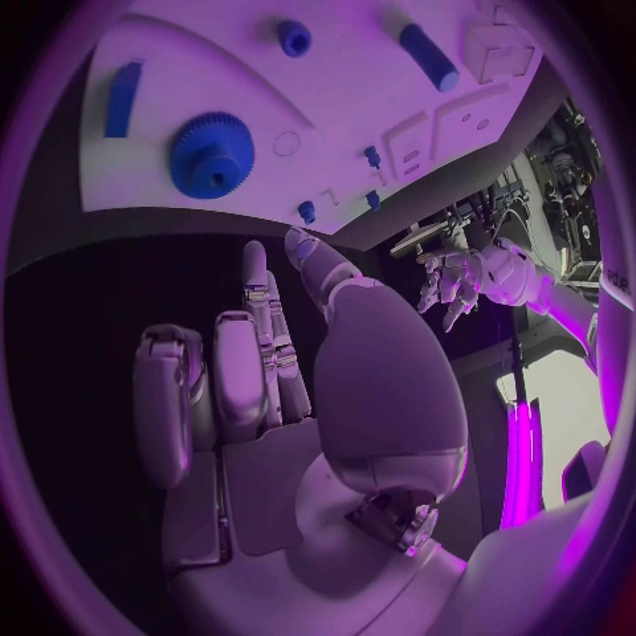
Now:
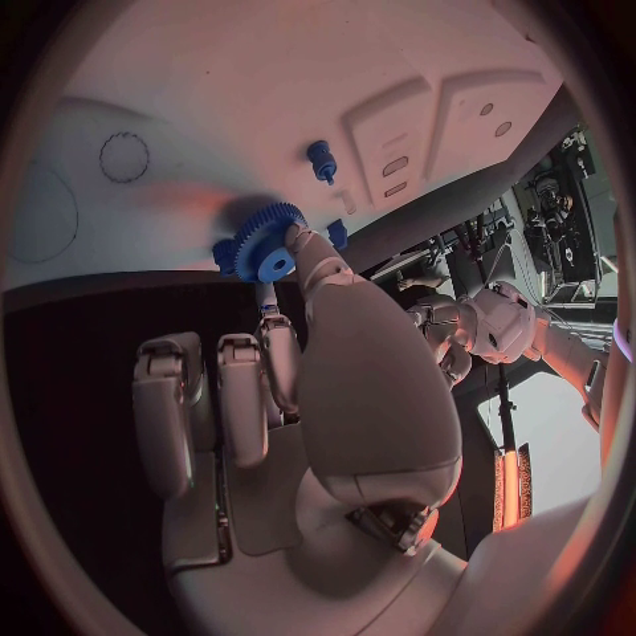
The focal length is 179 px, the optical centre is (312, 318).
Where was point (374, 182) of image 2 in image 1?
[398, 166]
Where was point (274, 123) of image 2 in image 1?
[354, 138]
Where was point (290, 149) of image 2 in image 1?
[357, 150]
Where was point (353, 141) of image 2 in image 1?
[388, 145]
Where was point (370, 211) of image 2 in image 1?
[395, 184]
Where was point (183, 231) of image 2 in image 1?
[291, 190]
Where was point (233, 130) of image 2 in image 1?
[336, 140]
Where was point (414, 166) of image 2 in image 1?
[423, 155]
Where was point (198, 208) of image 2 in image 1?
[304, 177]
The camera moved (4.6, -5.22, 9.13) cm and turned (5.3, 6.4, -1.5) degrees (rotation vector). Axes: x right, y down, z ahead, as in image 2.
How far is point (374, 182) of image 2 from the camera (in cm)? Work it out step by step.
Same point in image 1: (398, 166)
Lens distortion: too large to triangulate
Depth: about 13.0 cm
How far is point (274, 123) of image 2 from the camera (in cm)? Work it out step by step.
Same point in image 1: (354, 138)
Lens distortion: too large to triangulate
Depth: about 6.6 cm
